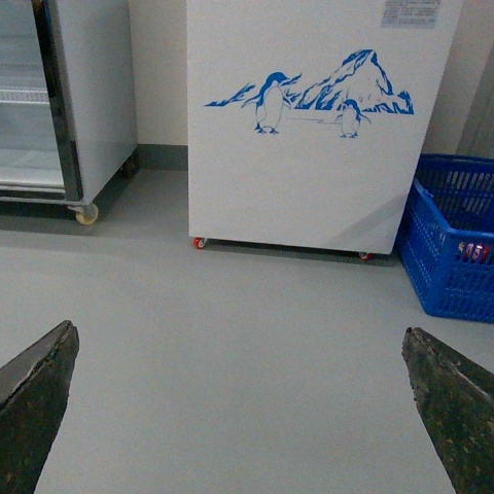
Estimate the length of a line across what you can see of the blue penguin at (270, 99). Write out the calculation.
Actual span ≈ 11.2 cm
Opposite edges: (255, 127), (284, 75)
Span in pixels = √((284 − 255)² + (127 − 75)²) = 60 px
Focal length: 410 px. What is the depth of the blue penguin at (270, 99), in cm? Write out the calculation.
Depth = focal length × actual span / span in pixels = 410 × 11.2 / 60 = 76.5 cm
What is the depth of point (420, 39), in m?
0.73
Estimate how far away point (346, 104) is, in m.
0.80
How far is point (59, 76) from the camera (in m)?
0.85
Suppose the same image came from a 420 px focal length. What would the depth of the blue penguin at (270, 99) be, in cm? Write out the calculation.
Depth = focal length × actual span / span in pixels = 420 × 11.2 / 60 = 78.4 cm
